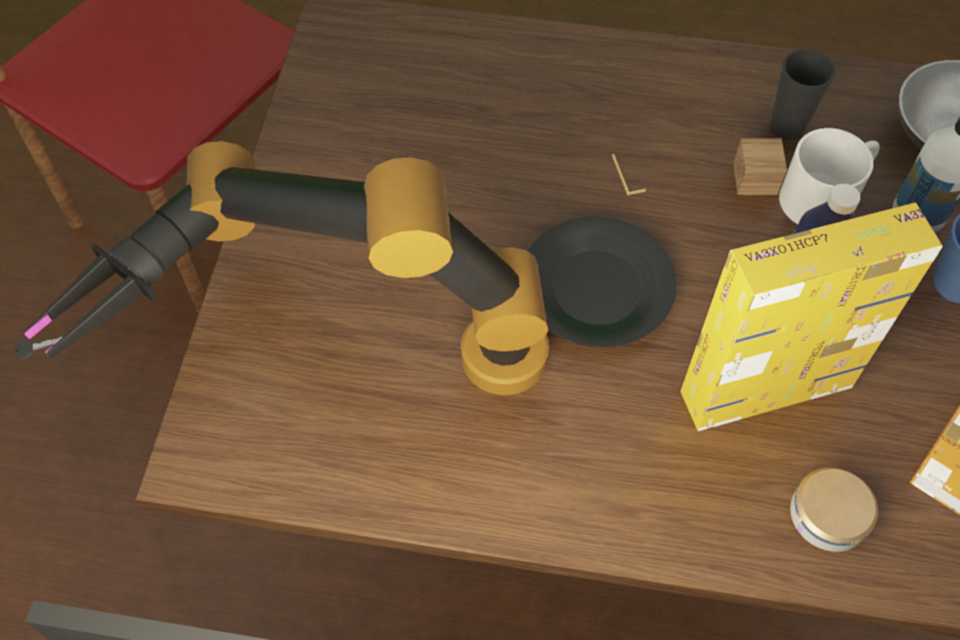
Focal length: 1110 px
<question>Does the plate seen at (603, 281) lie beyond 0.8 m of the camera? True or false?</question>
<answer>True</answer>
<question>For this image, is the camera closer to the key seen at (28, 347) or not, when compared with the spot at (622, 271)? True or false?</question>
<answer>True</answer>
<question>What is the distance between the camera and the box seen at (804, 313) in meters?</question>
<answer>Roughly 1.06 m</answer>
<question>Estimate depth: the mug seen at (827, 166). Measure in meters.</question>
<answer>Roughly 1.41 m</answer>
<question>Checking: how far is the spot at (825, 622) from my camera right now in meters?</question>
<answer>Roughly 1.98 m</answer>
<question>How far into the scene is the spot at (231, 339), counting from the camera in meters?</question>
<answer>Roughly 1.30 m</answer>
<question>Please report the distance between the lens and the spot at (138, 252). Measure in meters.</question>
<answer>Roughly 1.19 m</answer>
